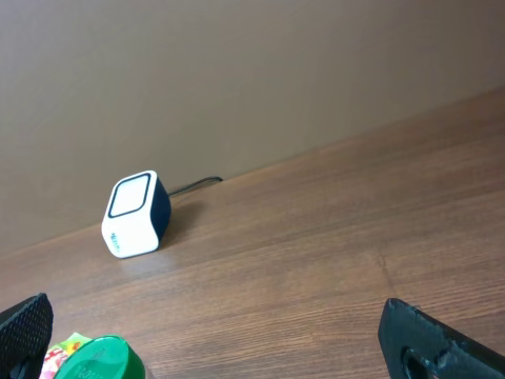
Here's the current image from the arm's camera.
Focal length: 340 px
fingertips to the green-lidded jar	left by 8 centimeters; down by 14 centimeters; forward by 9 centimeters
